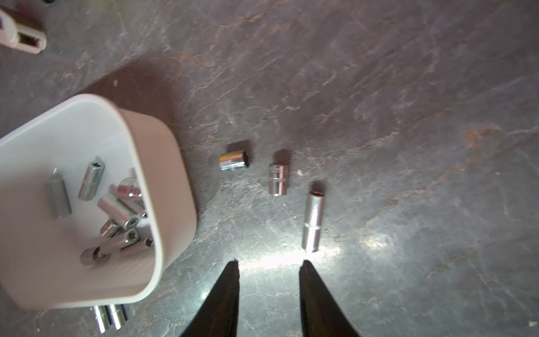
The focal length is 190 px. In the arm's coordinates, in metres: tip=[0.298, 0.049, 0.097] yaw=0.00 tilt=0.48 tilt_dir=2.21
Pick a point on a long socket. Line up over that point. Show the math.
Long socket: pixel (315, 201)
Spot straight below the gripper: (295, 215)
Offset right in the picture ≈ 0.019 m
Offset up in the picture ≈ 0.017 m
Picture right, in the arm's axes = (cos(yaw), sin(yaw)) = (cos(0.00), sin(0.00)) = (1.000, 0.000)
Picture up, in the arm's axes = (-sin(yaw), cos(yaw)) = (0.000, 1.000)
Move = offset right * picture right + offset up * picture up = 0.019 * (1.000, 0.000) + 0.017 * (0.000, 1.000) = (0.019, 0.017) m
New position = tip + move = (0.298, 0.049) + (0.019, 0.017) = (0.317, 0.066) m
Distance to move = sqrt(0.019^2 + 0.017^2) = 0.025 m
Lined up to begin with (within 0.02 m)? 0.025 >= 0.02, so no
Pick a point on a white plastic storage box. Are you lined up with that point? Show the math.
White plastic storage box: pixel (85, 129)
Spot straight below the gripper: (295, 215)
Offset right in the picture ≈ -0.213 m
Offset up in the picture ≈ 0.076 m
Picture right, in the arm's axes = (cos(yaw), sin(yaw)) = (cos(0.00), sin(0.00)) = (1.000, 0.000)
Picture up, in the arm's axes = (-sin(yaw), cos(yaw)) = (0.000, 1.000)
Move = offset right * picture right + offset up * picture up = -0.213 * (1.000, 0.000) + 0.076 * (0.000, 1.000) = (-0.213, 0.076) m
New position = tip + move = (0.298, 0.049) + (-0.213, 0.076) = (0.085, 0.125) m
Distance to move = sqrt((-0.213)^2 + 0.076^2) = 0.226 m
Lined up (within 0.02 m)? 0.226 >= 0.02, so no
